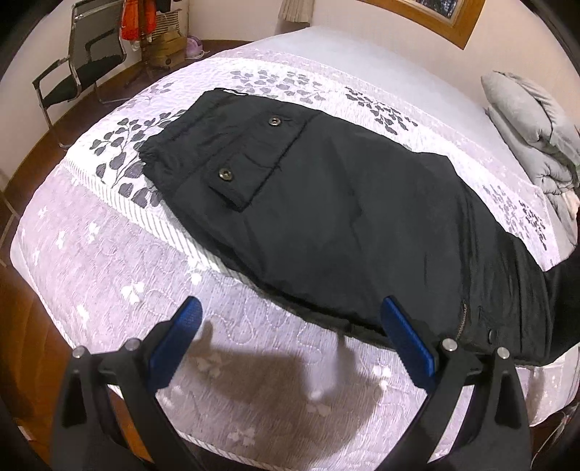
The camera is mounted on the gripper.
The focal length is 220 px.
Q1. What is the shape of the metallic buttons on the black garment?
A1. Round

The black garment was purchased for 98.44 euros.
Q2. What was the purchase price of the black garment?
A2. 98.44 euros

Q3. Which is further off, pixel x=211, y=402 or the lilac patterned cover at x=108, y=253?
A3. the lilac patterned cover at x=108, y=253

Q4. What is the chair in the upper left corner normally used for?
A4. It is normally used for sitting.

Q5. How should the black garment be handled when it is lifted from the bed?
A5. Grip the fabric firmly without pulling sharply

